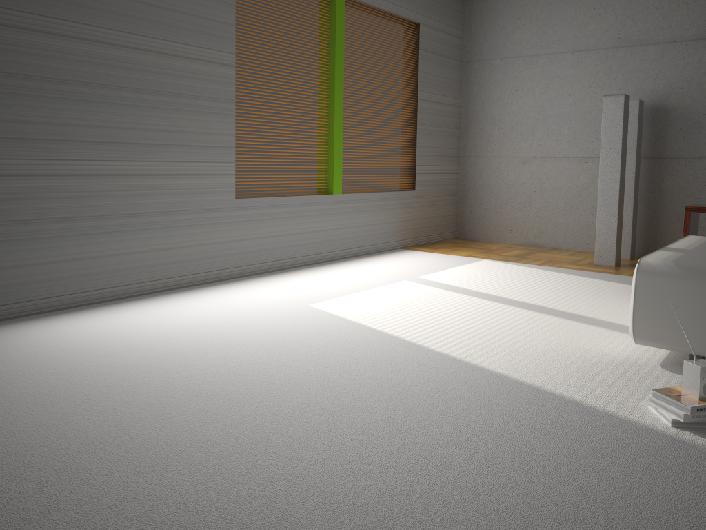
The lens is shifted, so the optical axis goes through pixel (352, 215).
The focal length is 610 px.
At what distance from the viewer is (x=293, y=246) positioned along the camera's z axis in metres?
5.61

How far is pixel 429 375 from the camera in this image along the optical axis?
283cm

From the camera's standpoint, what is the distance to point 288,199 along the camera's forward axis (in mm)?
5514

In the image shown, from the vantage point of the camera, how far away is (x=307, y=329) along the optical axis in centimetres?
357

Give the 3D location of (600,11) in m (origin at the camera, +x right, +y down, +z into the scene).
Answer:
(2.78, -2.30, 6.86)

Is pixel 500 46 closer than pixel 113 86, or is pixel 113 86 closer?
pixel 113 86

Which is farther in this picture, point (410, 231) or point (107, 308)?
point (410, 231)

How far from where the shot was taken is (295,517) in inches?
66.1

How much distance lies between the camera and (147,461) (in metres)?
1.98

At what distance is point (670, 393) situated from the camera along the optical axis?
240 cm

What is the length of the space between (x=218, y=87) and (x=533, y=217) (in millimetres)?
4354

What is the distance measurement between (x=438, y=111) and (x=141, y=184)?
425 centimetres

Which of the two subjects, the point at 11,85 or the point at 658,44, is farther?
the point at 658,44

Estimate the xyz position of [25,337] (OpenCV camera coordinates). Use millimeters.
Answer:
(-1785, 658, 3319)

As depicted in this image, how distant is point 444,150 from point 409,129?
0.57 meters

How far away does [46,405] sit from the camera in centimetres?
241

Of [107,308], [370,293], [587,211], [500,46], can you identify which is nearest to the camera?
[107,308]

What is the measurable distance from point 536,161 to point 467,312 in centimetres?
390

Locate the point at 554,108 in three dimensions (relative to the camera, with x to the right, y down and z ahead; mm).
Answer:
(2395, -1276, 7238)

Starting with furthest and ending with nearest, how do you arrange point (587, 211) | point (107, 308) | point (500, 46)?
point (500, 46) → point (587, 211) → point (107, 308)

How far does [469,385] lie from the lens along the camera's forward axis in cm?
271

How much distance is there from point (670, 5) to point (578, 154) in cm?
179

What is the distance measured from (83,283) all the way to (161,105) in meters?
1.36
